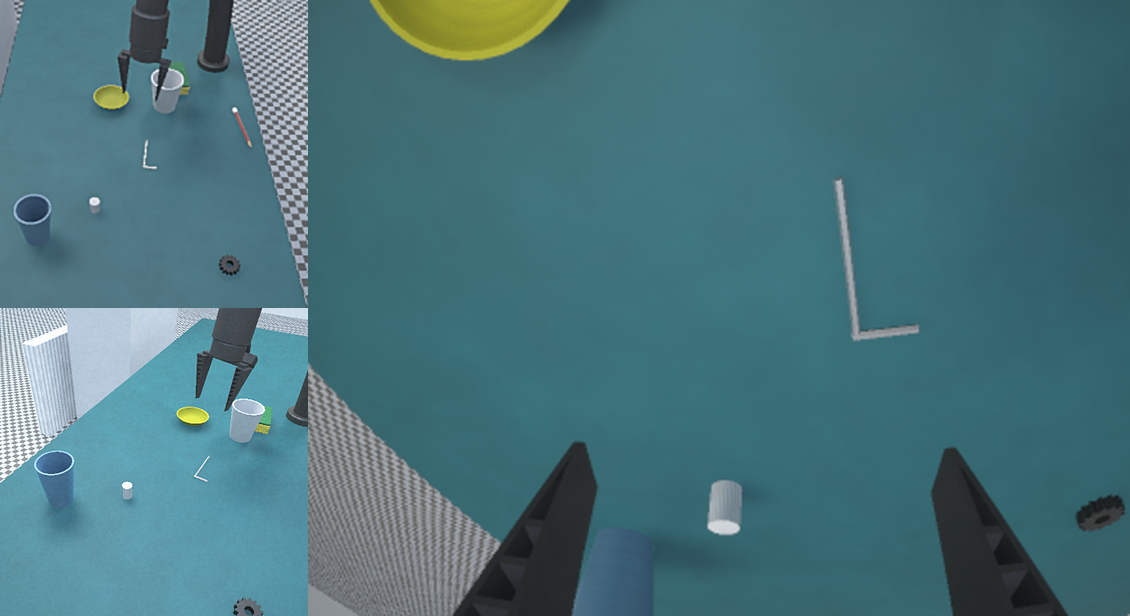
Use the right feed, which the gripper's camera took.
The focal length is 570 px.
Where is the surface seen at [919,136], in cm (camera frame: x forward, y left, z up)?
(19.3, -7.2, 6.3)

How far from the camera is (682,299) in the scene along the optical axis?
0.256 m

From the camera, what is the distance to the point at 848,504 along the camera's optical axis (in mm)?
365

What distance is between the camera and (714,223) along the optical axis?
0.228 metres

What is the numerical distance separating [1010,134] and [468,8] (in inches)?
7.88

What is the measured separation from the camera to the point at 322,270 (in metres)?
0.267

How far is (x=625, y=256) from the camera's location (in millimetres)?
243

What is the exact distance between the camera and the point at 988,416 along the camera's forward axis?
0.295 metres

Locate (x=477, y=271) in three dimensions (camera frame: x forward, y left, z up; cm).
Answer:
(25.7, 11.5, 1.7)

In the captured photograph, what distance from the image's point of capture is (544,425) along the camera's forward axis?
0.333m

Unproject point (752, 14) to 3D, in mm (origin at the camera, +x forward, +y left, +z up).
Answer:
(171, -9, 96)

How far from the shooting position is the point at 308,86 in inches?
7.73

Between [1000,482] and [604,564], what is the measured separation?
28.7 cm

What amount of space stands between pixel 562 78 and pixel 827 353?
6.72 inches

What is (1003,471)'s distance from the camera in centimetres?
33.2

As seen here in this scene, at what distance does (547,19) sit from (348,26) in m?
0.101
